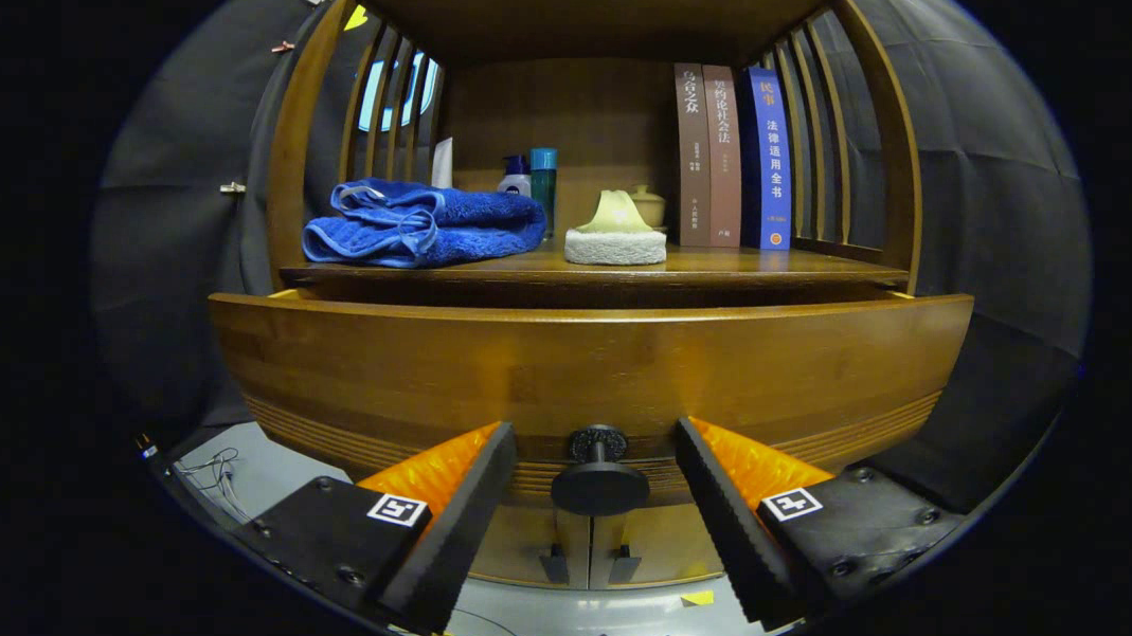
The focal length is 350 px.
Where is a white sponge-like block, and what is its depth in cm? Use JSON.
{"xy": [589, 247], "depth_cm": 23.1}
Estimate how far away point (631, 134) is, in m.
0.514
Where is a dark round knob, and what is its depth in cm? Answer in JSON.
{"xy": [598, 488], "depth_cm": 10.8}
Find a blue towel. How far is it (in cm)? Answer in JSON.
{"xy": [410, 223], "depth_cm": 22.4}
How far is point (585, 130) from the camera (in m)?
0.512
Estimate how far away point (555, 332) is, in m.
0.133
